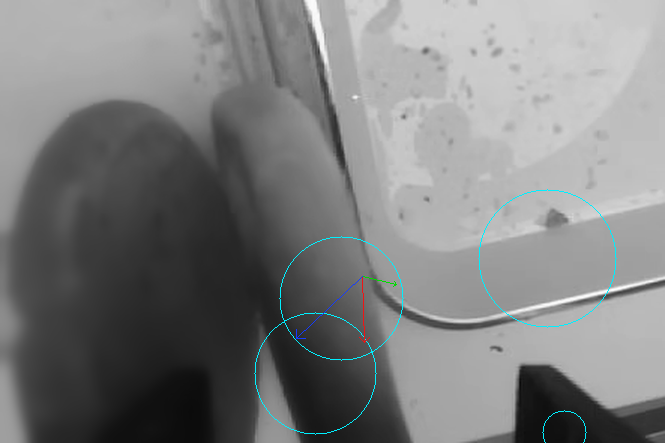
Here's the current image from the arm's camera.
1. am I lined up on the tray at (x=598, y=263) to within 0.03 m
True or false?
False
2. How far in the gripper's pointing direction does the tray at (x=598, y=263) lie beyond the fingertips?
Around 0.075 m
